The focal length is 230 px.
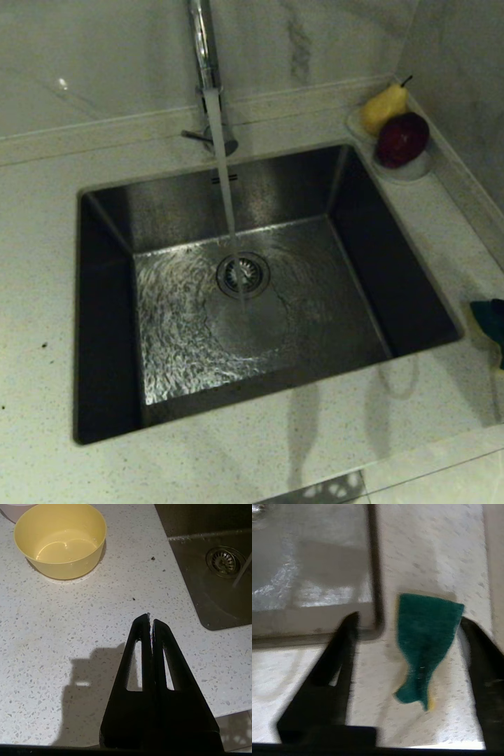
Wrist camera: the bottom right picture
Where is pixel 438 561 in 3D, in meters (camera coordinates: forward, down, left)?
(0.244, -0.075, -0.066)

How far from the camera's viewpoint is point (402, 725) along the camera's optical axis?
224 millimetres

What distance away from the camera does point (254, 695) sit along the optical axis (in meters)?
0.224

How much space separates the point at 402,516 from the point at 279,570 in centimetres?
14.4

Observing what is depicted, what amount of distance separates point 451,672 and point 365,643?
9.7 cm

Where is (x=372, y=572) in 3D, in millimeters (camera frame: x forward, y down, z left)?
(245, -63, 6)

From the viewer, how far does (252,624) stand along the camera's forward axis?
0.238 metres

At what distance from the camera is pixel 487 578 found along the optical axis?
242mm

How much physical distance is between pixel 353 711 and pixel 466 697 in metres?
0.118

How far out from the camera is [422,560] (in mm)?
244

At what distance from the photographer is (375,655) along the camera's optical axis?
0.232 metres

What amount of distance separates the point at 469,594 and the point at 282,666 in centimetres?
20.9

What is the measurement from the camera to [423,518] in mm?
246

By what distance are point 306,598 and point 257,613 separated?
5.2cm

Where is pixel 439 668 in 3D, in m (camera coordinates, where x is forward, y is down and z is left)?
(0.238, 0.042, -0.066)

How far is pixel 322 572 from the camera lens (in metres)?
0.242

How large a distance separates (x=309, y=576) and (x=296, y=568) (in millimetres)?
16

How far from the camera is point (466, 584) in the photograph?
24.3 cm
